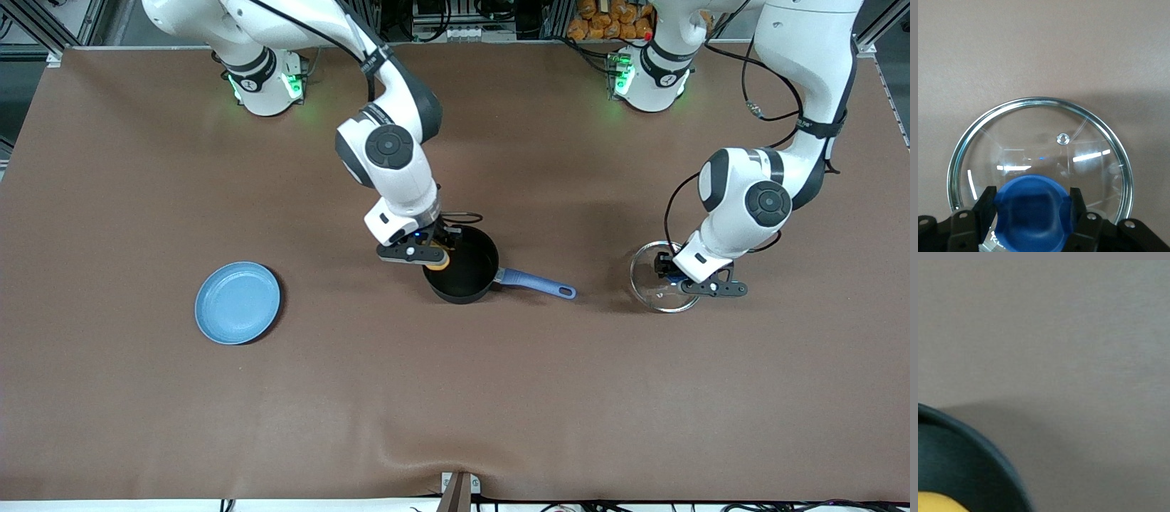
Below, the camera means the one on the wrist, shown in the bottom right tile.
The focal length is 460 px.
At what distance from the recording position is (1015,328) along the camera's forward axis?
291 mm

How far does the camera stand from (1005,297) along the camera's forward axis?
29.2cm

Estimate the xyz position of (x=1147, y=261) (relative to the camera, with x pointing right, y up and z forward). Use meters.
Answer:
(0.059, 0.073, 0.298)

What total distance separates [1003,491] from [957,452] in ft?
0.124

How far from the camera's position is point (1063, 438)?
11.32 inches

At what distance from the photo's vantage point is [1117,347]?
0.961 ft

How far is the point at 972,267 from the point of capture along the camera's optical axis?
0.961 ft

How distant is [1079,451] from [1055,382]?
1.76 inches

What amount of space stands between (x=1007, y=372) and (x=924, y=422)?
60 millimetres

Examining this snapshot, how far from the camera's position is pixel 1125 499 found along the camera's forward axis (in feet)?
0.940

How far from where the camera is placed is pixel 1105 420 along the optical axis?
0.949 feet

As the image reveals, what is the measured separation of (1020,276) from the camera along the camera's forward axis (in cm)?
29.4

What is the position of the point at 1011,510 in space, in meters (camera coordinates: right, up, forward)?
(-0.020, -0.077, 0.280)

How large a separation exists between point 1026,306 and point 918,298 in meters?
0.068

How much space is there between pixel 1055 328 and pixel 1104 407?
5.6cm

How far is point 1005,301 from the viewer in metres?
0.292

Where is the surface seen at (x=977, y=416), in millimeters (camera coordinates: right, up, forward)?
(-42, -19, 286)

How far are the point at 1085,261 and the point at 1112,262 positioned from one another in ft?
0.053
